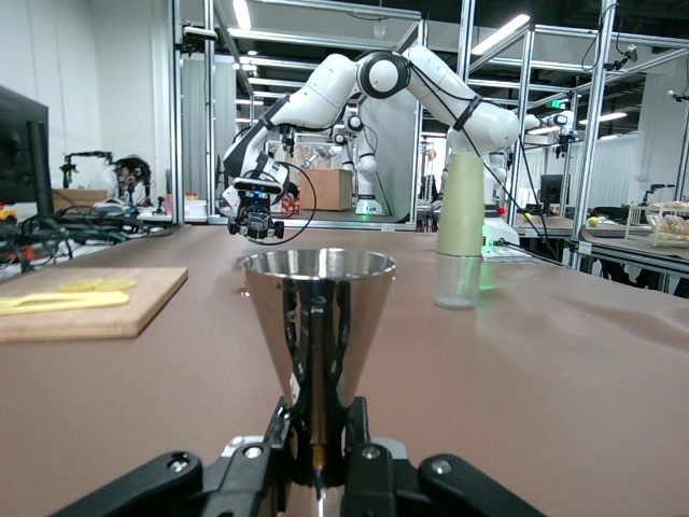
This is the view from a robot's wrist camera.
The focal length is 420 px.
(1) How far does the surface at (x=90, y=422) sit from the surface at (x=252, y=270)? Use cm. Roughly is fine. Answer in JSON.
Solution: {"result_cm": 27}
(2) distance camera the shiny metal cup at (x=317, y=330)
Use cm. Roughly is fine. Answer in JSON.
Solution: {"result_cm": 11}
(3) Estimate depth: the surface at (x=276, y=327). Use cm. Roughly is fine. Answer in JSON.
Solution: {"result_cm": 12}
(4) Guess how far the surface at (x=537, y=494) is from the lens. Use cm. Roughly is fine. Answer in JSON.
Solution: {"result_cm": 25}
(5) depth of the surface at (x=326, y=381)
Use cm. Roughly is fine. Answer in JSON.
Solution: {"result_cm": 12}
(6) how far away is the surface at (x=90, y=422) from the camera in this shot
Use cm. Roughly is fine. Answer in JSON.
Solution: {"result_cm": 30}
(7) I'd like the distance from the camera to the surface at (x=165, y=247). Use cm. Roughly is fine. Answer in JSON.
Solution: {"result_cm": 116}
